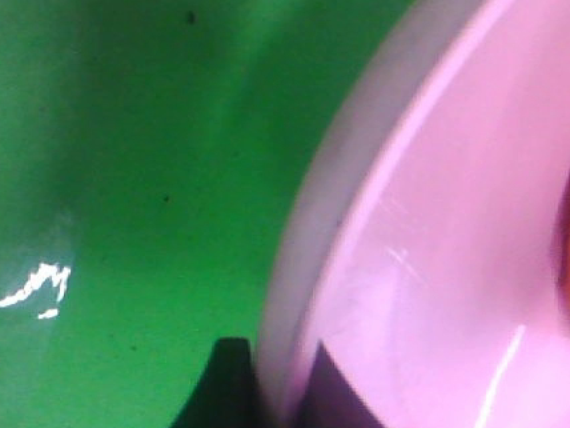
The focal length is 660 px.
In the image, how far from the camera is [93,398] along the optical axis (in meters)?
0.185

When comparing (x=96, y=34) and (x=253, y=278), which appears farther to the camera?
(x=253, y=278)

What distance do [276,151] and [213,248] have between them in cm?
3.3

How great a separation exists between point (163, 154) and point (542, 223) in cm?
9.3

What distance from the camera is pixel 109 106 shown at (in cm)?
16.5

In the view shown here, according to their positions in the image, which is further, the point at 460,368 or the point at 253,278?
the point at 253,278

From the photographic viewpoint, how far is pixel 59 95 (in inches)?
6.24

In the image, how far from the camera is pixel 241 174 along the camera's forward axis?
0.187 m

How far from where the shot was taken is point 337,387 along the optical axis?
9.7 centimetres

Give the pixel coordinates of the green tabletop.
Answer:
[27, 115]

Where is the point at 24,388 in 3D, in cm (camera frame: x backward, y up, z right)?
(-17.6, -4.6, -6.9)

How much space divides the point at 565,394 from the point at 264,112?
104mm

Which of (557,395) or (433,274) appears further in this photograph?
(557,395)

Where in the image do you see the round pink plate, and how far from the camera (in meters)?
(425, 316), 0.133 meters

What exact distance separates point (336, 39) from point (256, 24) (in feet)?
0.083

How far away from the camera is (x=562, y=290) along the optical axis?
0.518 feet

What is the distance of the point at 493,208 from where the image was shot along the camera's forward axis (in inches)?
5.40

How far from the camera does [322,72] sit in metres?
0.190

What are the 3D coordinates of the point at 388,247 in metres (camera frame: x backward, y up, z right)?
(-0.120, -0.006, 0.018)
